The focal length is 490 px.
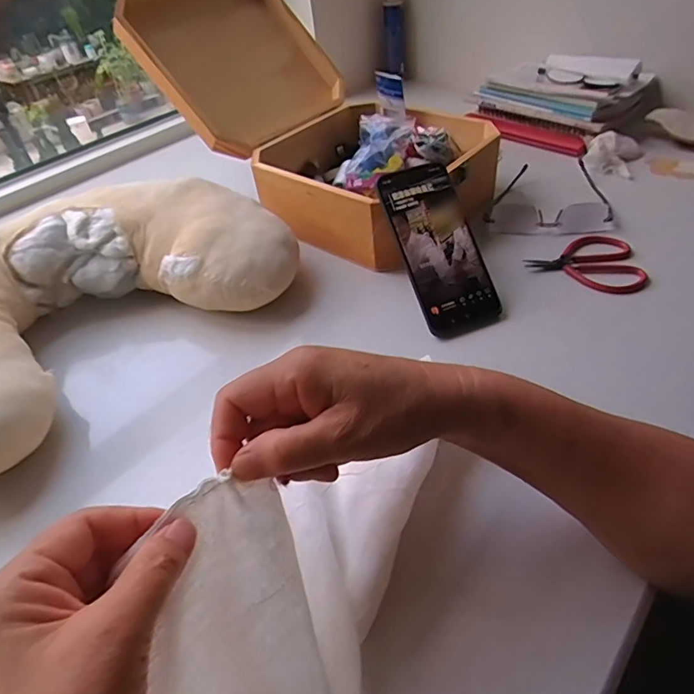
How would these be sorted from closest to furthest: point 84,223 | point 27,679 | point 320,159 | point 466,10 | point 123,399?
1. point 27,679
2. point 84,223
3. point 123,399
4. point 320,159
5. point 466,10

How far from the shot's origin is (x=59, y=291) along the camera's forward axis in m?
0.520

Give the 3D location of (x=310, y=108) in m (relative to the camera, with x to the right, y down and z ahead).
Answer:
(-0.052, -0.343, 0.698)

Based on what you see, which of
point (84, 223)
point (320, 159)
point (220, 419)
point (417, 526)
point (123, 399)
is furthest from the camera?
point (320, 159)

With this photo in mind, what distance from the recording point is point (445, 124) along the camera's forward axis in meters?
0.633

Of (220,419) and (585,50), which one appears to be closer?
(220,419)

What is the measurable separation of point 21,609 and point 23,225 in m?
0.463

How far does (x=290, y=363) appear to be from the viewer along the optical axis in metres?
0.245

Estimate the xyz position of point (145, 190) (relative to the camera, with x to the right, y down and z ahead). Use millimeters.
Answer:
(-219, -171, 535)

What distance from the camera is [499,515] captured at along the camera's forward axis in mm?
335

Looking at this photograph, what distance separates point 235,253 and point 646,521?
393mm

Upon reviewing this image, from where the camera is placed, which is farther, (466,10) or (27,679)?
(466,10)

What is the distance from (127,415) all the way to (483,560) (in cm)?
43.9

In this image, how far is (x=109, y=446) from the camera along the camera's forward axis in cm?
58.1

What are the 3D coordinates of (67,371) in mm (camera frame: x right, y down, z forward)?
(-313, 27, 557)

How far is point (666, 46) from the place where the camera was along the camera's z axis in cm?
60.2

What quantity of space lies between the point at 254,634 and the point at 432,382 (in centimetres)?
14.5

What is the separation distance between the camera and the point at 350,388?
240 mm

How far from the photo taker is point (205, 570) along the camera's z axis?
0.239 m

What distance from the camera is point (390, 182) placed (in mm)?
465

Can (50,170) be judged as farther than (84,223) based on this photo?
Yes

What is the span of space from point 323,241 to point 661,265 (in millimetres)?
646

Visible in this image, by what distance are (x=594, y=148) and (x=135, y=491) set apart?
0.738 meters
